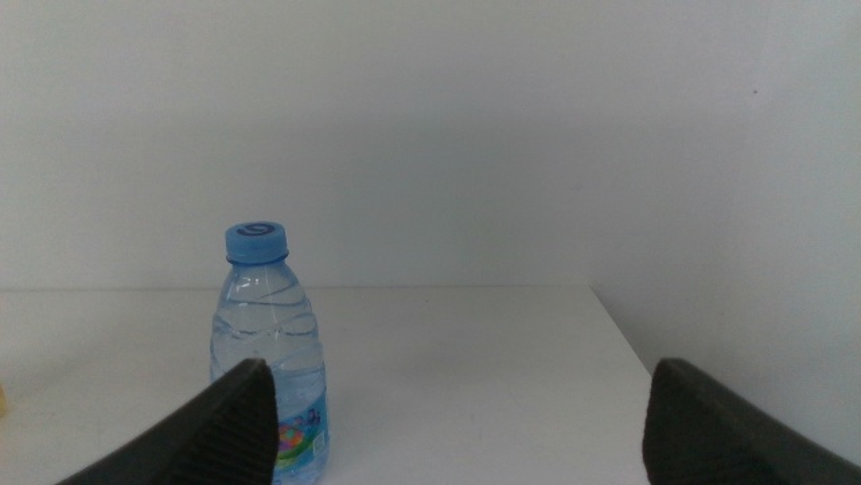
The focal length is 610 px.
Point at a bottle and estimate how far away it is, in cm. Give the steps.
Pixel: (264, 321)
Endpoints: (212, 357), (322, 351)
Apparent size = sqrt((322 - 212)**2 + (357 - 351)**2) = 110 px
Actual size ~ 6.0 cm
Depth = focal length * actual size / apparent size = 610 * 6.0 / 110 = 33.3 cm
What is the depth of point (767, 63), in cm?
57.0
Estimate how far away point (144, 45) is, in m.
0.550
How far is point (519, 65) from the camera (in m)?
0.571
